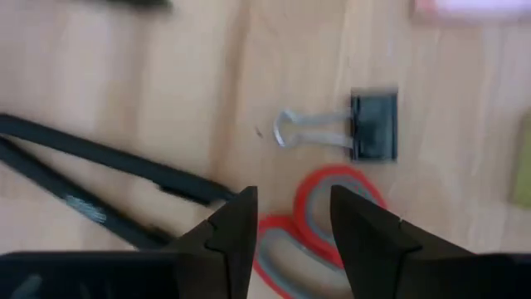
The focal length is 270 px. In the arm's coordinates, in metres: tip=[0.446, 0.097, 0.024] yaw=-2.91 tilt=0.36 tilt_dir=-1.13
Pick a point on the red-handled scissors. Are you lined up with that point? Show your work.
Red-handled scissors: pixel (295, 227)
Where the gripper would land: (291, 187)
Offset right in the image ≈ 0.002 m
Offset up in the image ≈ -0.020 m
Image right, in the arm's axes = (cos(yaw), sin(yaw)) = (cos(-2.91), sin(-2.91)) = (-0.973, -0.230)
Image up, in the arm's axes = (-sin(yaw), cos(yaw)) = (0.230, -0.973)
Move = offset right * image right + offset up * image up = 0.002 * (-0.973, -0.230) + (-0.020) * (0.230, -0.973) = (-0.007, 0.019) m
Goal = tip + move = (0.446, 0.097) + (-0.007, 0.019) = (0.439, 0.116) m
Length of the move = sqrt((-0.007)^2 + 0.019^2) = 0.02025 m
Lined up (within 0.02 m)? 0.02025 >= 0.02, so no
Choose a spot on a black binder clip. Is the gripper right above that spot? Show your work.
Black binder clip: pixel (369, 141)
Where the gripper would land: (291, 187)
Offset right in the image ≈ 0.036 m
Offset up in the image ≈ 0.023 m
Image right, in the arm's axes = (cos(yaw), sin(yaw)) = (cos(-2.91), sin(-2.91)) = (-0.973, -0.230)
Image up, in the arm's axes = (-sin(yaw), cos(yaw)) = (0.230, -0.973)
Move = offset right * image right + offset up * image up = 0.036 * (-0.973, -0.230) + 0.023 * (0.230, -0.973) = (-0.030, -0.031) m
Goal = tip + move = (0.446, 0.097) + (-0.030, -0.031) = (0.416, 0.066) m
Length of the move = sqrt((-0.030)^2 + (-0.031)^2) = 0.043 m
Lined up (within 0.02 m)? 0.043 >= 0.02, so no
